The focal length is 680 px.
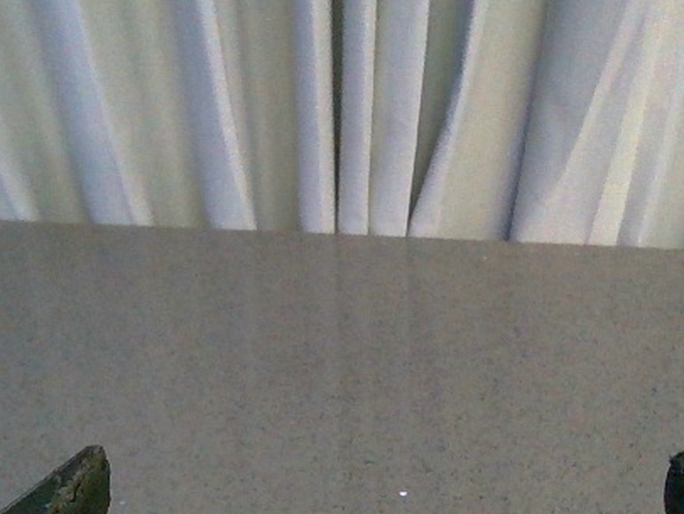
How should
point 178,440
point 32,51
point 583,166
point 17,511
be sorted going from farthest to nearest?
1. point 32,51
2. point 583,166
3. point 178,440
4. point 17,511

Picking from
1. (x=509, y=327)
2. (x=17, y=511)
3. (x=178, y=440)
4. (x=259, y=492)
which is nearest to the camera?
(x=17, y=511)

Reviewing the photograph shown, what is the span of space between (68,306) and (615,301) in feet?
1.517

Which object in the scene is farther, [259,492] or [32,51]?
[32,51]

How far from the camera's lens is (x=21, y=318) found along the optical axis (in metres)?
0.561

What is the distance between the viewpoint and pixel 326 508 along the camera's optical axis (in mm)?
370

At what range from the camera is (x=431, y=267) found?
0.614 m

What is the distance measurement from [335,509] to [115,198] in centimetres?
46.4

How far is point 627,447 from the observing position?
1.332 ft

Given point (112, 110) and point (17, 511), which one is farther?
point (112, 110)

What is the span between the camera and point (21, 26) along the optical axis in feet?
2.142

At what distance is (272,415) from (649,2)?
0.407 meters

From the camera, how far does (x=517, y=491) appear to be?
377mm

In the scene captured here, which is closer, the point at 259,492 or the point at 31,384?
the point at 259,492

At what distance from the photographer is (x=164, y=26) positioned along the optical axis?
0.637 metres

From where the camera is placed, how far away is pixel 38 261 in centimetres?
65.3

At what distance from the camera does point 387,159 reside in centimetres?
63.4

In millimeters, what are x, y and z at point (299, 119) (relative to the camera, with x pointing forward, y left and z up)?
(644, 40, 128)

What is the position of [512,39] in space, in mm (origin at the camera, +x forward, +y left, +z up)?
(575, -141, 179)

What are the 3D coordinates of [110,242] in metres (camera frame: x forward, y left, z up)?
(0.685, 0.235, 0.014)

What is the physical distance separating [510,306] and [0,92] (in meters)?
0.544

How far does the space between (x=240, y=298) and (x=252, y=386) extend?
124 millimetres

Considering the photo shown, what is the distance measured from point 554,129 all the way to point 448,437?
299 mm
